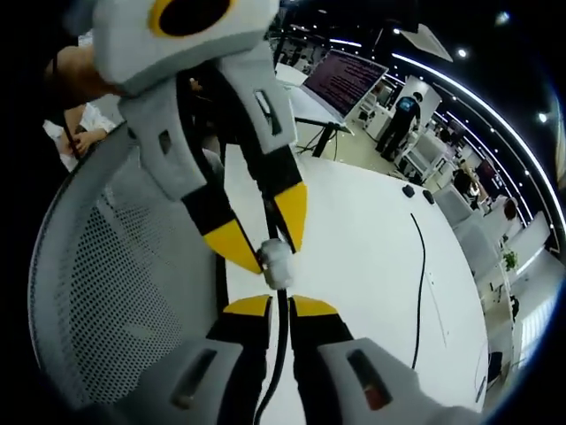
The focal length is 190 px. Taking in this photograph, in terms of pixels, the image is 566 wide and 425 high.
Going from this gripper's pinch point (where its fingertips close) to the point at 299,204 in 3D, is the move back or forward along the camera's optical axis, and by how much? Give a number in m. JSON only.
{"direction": "back", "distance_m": 0.020}

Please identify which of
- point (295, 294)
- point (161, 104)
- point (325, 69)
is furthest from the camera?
point (325, 69)

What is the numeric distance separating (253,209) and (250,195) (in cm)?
4.0

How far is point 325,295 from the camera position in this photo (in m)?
0.311

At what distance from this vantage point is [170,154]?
0.070 meters

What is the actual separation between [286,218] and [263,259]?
29 millimetres

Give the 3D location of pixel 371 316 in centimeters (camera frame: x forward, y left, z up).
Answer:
(30.6, -17.9, -20.5)

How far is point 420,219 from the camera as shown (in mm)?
631

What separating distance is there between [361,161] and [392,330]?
2.733 meters

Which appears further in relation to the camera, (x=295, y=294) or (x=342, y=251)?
(x=342, y=251)

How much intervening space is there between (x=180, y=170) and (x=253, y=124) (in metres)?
0.041

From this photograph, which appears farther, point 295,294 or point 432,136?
point 432,136

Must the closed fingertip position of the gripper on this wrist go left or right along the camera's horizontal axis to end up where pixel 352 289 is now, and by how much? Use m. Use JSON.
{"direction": "right", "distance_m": 0.134}

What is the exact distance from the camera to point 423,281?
1.355 ft

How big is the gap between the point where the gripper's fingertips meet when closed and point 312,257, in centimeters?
23.8

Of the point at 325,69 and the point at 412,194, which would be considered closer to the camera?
the point at 325,69

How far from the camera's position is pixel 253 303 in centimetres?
9.5

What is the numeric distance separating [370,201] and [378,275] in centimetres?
26.4

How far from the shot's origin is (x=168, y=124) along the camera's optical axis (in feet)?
0.213

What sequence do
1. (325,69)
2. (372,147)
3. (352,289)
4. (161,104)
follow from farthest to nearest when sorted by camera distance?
(372,147) → (325,69) → (352,289) → (161,104)

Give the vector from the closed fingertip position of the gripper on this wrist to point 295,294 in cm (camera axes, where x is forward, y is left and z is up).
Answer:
(17.2, -1.7, -7.3)

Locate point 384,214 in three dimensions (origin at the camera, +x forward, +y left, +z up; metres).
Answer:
(0.540, -0.325, 0.000)

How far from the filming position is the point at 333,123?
0.482 m

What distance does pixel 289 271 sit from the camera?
0.345 feet

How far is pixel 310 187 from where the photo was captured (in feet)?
1.620

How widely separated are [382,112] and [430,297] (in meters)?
4.278

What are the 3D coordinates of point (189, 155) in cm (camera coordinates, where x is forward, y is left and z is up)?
(7.4, 4.2, 2.7)
